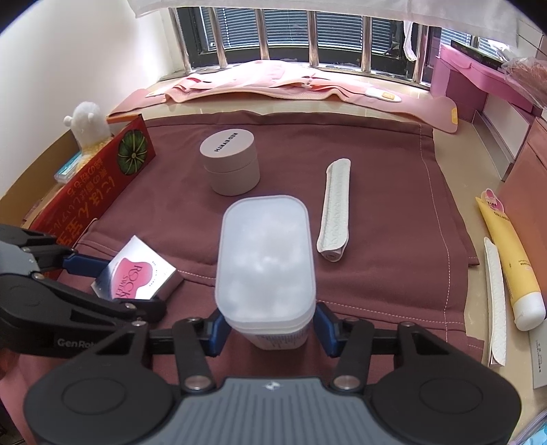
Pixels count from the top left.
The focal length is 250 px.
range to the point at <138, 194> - 0.277 m
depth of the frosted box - 0.103 m
